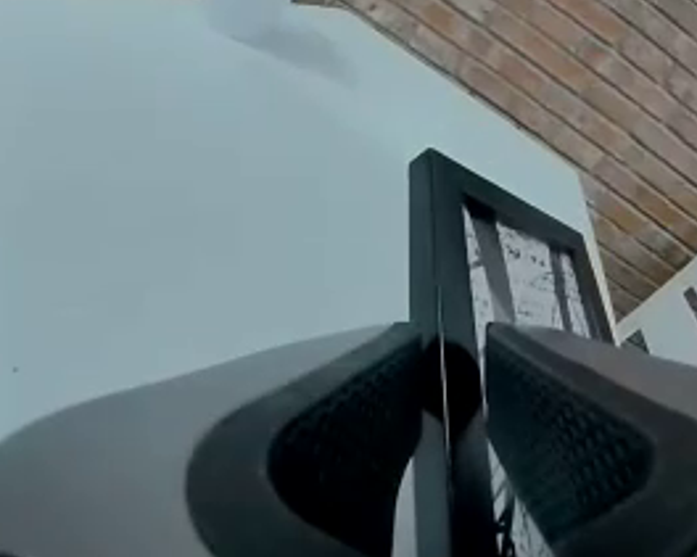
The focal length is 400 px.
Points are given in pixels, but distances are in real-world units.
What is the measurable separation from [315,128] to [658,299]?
2.305 ft

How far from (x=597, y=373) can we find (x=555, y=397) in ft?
0.038

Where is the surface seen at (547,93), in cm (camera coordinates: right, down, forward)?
(38.1, -34.1, 64.3)

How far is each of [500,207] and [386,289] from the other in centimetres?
12.4

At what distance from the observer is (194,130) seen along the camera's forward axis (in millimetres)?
272

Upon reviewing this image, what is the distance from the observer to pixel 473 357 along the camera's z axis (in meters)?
0.128

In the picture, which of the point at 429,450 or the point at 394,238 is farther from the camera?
the point at 394,238

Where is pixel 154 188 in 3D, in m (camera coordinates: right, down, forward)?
(-0.113, -0.045, 0.227)

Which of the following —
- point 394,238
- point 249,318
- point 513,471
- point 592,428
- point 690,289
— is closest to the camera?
point 592,428

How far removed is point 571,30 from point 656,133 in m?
0.279

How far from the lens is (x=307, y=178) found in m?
0.298

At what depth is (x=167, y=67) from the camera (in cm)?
30.0

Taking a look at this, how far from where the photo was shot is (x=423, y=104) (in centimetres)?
52.4

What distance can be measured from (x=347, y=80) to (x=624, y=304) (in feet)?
2.754

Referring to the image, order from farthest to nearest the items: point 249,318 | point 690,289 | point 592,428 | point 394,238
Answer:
point 690,289
point 394,238
point 249,318
point 592,428

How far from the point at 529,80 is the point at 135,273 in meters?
0.731

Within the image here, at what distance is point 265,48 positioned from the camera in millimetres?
406

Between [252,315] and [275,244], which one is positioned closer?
[252,315]

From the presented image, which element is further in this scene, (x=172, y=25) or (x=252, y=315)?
(x=172, y=25)

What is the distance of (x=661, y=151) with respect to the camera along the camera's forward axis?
0.617 m

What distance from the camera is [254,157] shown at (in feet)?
0.940

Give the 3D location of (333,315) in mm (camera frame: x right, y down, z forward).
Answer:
(-8, 20, 234)

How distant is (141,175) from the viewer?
228 millimetres
